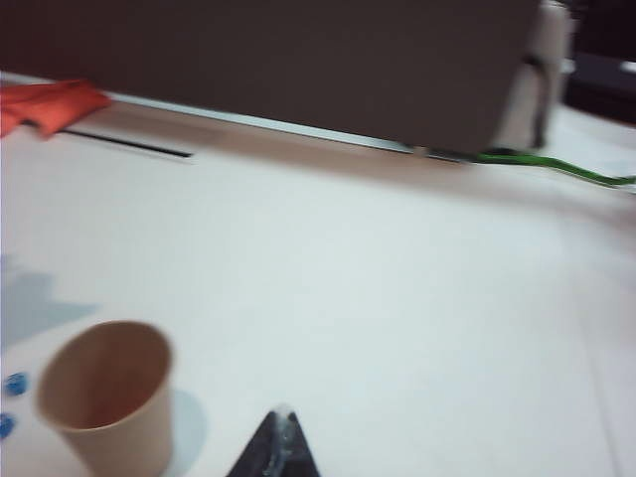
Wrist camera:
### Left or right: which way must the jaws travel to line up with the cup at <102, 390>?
Left

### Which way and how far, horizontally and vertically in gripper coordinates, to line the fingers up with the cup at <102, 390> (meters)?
Left 0.14 meters, down 0.17 meters

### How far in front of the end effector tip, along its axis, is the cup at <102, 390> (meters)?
0.14 meters

